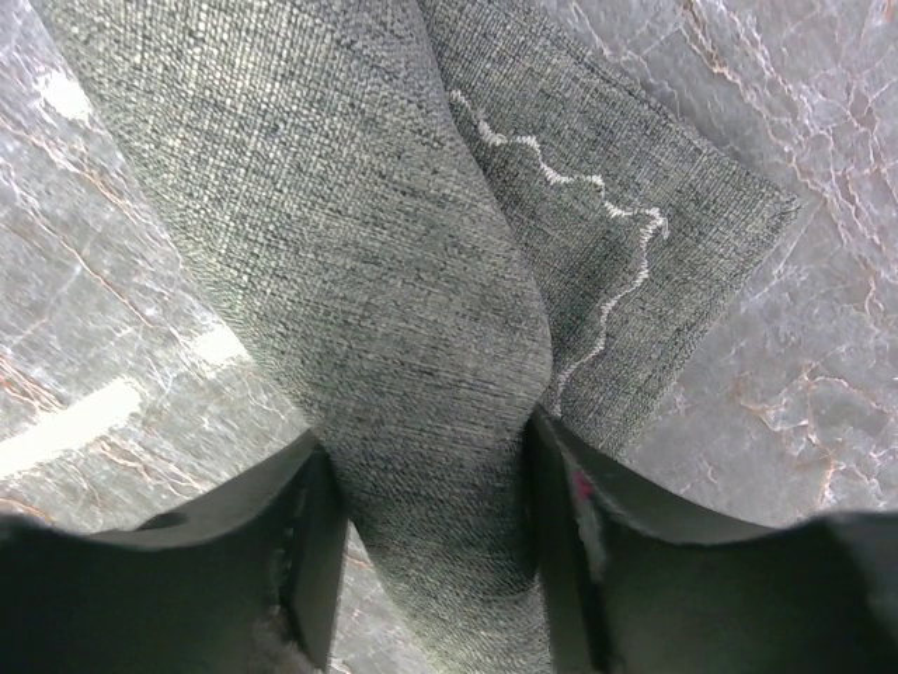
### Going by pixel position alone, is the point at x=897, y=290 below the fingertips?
No.

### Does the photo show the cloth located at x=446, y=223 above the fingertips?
Yes.

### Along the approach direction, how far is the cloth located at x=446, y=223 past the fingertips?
0.8 cm.

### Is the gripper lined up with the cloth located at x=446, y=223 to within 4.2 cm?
No.

